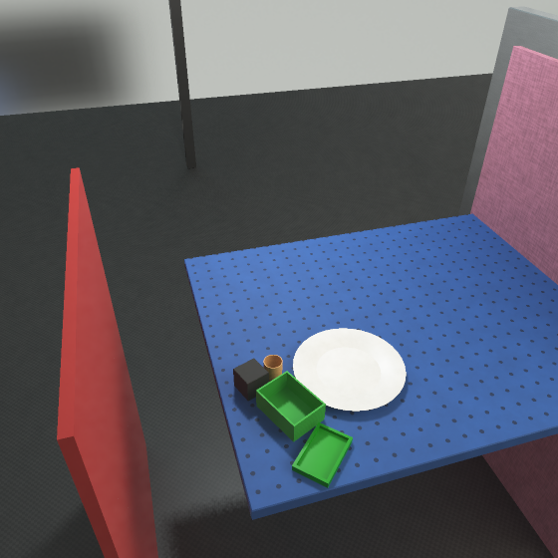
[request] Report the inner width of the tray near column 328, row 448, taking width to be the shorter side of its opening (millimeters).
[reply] 61
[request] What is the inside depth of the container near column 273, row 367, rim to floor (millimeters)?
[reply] 43
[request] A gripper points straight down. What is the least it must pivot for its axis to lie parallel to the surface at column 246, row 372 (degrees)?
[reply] 90
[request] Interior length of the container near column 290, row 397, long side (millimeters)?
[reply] 109
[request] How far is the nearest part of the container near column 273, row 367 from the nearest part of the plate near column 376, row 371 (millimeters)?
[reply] 26
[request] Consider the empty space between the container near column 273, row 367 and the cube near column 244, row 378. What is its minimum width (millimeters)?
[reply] 7
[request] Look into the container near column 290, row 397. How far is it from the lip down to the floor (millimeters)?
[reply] 44
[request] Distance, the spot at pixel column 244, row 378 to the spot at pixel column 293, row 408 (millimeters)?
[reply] 118
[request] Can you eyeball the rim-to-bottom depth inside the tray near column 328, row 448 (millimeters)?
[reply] 8
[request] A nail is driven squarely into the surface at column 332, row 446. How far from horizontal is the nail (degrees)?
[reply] 90
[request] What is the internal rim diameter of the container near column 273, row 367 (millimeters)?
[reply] 38
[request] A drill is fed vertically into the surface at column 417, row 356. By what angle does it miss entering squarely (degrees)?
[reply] 0
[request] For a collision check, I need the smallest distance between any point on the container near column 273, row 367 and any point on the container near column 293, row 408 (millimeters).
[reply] 17
